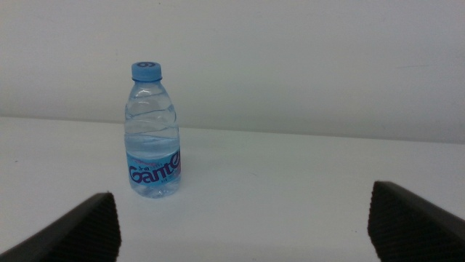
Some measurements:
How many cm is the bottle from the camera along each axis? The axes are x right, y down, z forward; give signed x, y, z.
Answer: -9.1, -0.8, 38.8
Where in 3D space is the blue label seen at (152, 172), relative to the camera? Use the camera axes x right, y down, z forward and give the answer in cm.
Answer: -9.2, 4.9, 40.7
